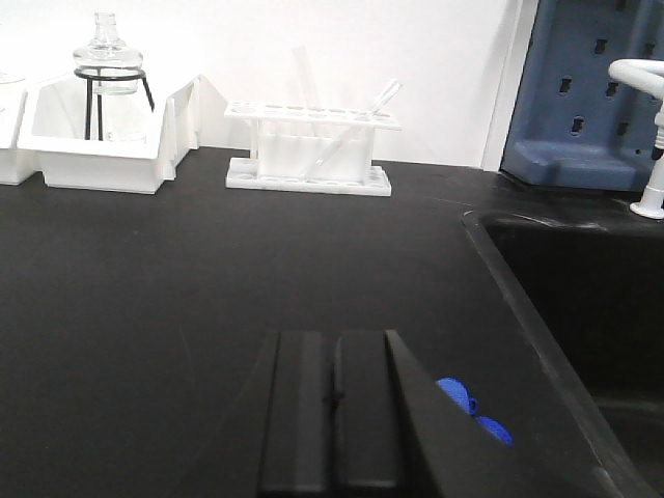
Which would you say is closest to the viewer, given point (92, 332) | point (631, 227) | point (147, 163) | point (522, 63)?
point (92, 332)

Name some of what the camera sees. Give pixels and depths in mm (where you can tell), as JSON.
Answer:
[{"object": "blue cloth", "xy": [472, 410]}, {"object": "black sink", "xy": [581, 292], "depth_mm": 684}, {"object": "white tap", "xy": [651, 201], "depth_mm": 704}]

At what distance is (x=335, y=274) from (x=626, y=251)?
410 mm

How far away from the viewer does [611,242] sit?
658 millimetres

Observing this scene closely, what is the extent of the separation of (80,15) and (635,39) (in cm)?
78.6

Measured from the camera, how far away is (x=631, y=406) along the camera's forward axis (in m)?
0.75

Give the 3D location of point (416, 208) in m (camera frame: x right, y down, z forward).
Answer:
(0.110, -0.031, 0.661)

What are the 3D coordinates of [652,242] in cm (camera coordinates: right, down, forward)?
(40.8, 1.3, 65.9)

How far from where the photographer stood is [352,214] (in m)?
0.63

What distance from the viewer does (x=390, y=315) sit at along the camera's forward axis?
43.8 cm

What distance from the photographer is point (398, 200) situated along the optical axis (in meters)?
0.68

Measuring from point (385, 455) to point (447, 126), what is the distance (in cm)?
78.1

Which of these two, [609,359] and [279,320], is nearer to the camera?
[279,320]

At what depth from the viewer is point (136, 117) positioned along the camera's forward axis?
0.66 metres

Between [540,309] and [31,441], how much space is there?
60.3 cm

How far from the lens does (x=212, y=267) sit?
48.5cm

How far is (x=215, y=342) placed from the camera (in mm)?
385
